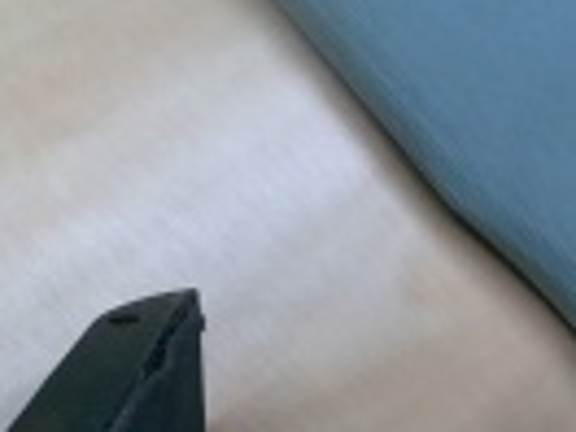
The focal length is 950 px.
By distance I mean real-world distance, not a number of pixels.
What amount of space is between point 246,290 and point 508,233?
36 mm

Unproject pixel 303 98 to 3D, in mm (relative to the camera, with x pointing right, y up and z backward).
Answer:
(2, 16, -135)

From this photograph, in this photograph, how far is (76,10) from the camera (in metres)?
0.139

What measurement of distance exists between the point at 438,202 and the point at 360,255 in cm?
1.4

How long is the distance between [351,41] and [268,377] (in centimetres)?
5.1

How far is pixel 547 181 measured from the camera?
0.417ft

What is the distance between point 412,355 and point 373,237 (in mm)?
17

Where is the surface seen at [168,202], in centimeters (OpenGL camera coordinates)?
(-1.5, 0.1, -12.5)

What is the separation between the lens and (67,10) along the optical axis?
0.139 metres

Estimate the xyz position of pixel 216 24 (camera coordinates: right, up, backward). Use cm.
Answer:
(-1.0, 2.7, -14.0)

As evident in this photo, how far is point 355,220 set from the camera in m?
0.126

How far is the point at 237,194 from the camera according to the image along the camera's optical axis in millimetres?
126

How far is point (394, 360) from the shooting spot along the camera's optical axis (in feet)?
0.383

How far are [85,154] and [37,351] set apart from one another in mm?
28

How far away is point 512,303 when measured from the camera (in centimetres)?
12.2

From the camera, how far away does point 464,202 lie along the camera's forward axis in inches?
4.98

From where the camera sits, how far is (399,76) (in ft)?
0.443
